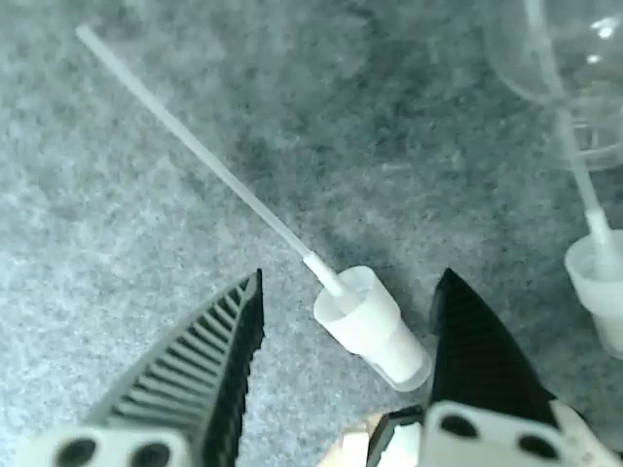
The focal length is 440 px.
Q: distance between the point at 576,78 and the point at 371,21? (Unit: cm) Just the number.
5.7
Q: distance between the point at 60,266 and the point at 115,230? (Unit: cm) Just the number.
2.3
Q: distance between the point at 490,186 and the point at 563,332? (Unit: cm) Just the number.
6.4
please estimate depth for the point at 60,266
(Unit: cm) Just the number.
14.0
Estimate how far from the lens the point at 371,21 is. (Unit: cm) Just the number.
11.1
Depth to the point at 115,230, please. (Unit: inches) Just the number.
5.3
